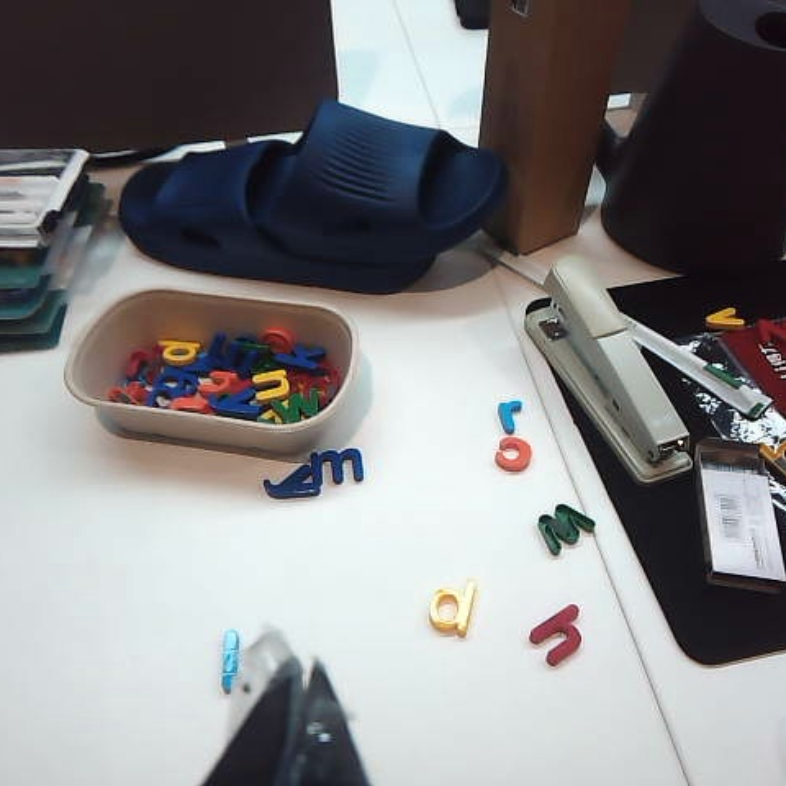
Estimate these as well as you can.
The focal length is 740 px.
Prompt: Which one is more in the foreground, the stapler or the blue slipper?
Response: stapler

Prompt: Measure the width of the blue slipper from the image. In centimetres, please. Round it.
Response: 13

